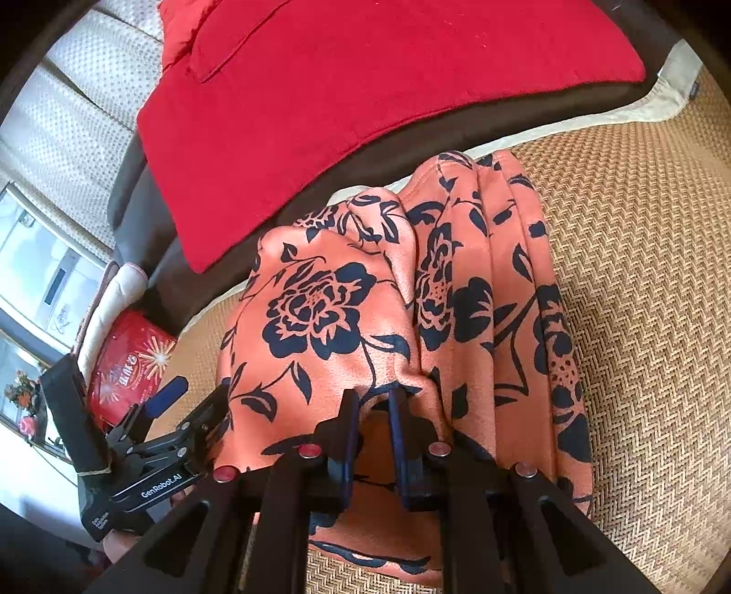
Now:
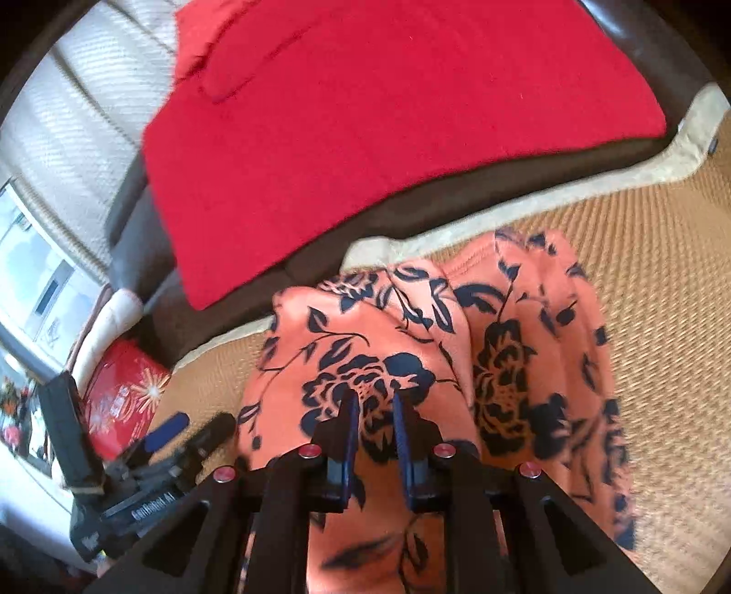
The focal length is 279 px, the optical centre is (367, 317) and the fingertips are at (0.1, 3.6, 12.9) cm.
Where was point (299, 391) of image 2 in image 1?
[265, 307]
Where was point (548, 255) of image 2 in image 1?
[493, 171]
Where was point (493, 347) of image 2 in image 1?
[432, 251]
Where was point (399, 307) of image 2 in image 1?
[355, 230]
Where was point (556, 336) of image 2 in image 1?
[487, 231]
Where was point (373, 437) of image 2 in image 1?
[318, 335]
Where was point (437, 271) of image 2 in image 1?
[390, 196]
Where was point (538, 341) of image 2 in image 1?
[466, 236]
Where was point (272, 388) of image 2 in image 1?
[246, 311]
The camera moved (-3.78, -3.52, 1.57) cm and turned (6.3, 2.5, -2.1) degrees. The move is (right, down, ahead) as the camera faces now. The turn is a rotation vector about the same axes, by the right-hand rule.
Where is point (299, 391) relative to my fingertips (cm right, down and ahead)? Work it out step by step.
In image 1: (265, 307)
Lens distortion: too large to triangulate
Depth ≈ 15.7 cm
Right of the camera ≈ -4.0 cm
Down from the camera ≈ 4.4 cm
From the fingertips = (right, down, depth) − fingertips = (-4.0, 4.4, 15.7) − (0.1, 3.6, 12.9) = (-4.1, 0.8, 2.8) cm
Would the fingertips close on that exact spot? no
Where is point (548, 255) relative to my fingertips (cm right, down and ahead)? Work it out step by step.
In image 1: (493, 171)
Lens distortion: too large to triangulate
Depth ≈ 15.0 cm
Right of the camera ≈ 11.7 cm
Down from the camera ≈ -4.0 cm
From the fingertips = (right, down, depth) − fingertips = (11.7, -4.0, 15.0) − (0.1, 3.6, 12.9) = (11.6, -7.6, 2.1) cm
Would the fingertips close on that exact spot? no
